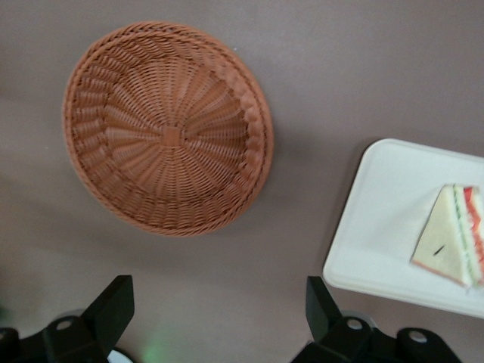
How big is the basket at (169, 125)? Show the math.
Physical size: about 28.7 cm
Edge pixels: (168, 23), (168, 234)
Apparent size = 234 - 23 = 211 px
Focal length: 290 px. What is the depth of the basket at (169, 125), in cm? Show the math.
Depth = focal length * physical size / apparent size = 290 * 28.7 / 211 = 39.4 cm
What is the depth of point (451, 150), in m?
0.422
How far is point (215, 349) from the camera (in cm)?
60.0
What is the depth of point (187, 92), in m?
0.409
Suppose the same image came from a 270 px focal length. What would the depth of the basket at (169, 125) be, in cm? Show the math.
Depth = focal length * physical size / apparent size = 270 * 28.7 / 211 = 36.7 cm
